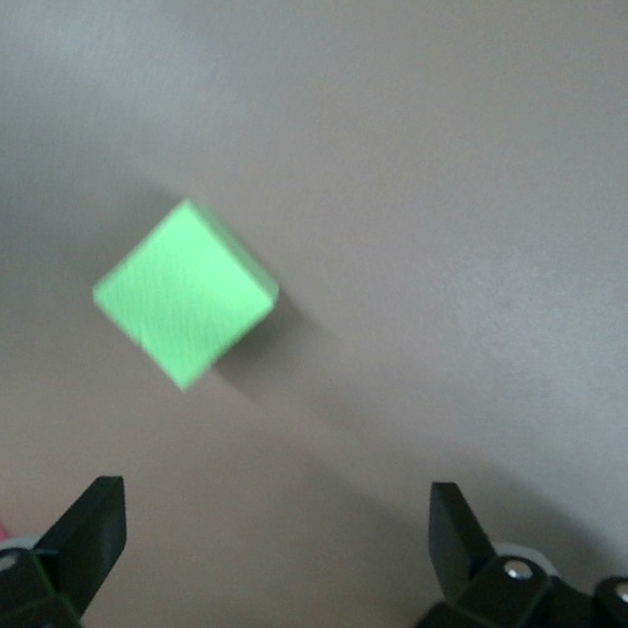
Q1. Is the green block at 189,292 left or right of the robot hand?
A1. Left, as far as I can tell.

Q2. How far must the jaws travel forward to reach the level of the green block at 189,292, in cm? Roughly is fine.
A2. 7 centimeters from the fingertips.

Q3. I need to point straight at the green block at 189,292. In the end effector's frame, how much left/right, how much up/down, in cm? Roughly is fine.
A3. It's 4 centimeters to the left and 6 centimeters up in the gripper's frame.

